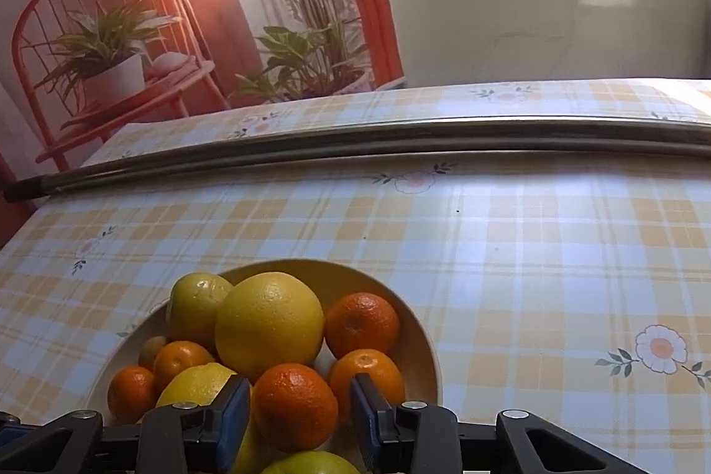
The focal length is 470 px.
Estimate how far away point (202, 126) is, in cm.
57.7
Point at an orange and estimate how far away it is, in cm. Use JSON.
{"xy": [294, 409], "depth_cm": 18.2}
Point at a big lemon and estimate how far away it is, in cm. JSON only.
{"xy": [270, 322], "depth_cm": 22.0}
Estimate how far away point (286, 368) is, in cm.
19.4
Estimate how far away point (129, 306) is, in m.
0.351
